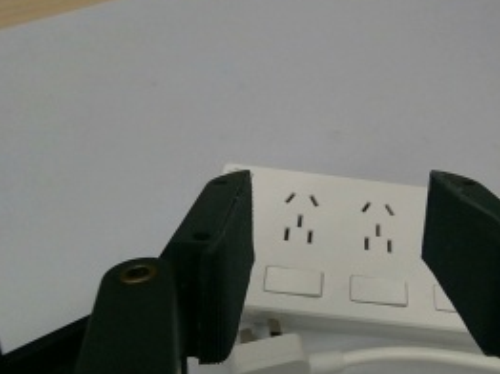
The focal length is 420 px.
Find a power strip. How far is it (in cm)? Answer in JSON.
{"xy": [342, 279], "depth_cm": 21.4}
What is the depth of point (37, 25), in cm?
33.1
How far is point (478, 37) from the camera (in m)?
0.372
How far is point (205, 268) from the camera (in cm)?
7.6
